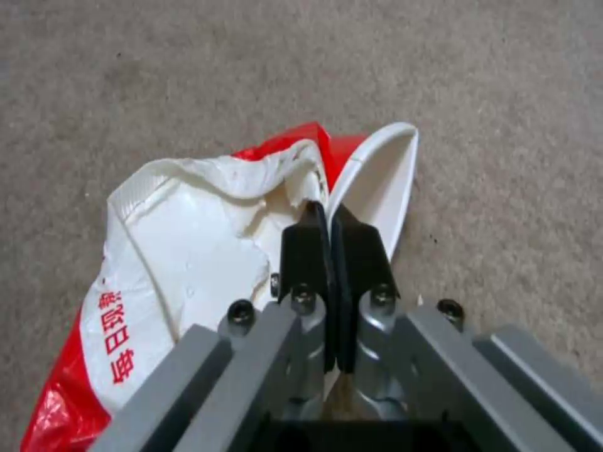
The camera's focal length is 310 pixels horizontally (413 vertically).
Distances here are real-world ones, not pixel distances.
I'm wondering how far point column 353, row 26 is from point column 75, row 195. 209 mm or so.
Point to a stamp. No stamp in view, so I can't say.
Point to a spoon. I don't see the spoon anywhere in the frame.
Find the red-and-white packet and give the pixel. column 188, row 251
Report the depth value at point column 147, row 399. It's about 63 mm away.
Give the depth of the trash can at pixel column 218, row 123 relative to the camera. No trash can in view, so I can't say.
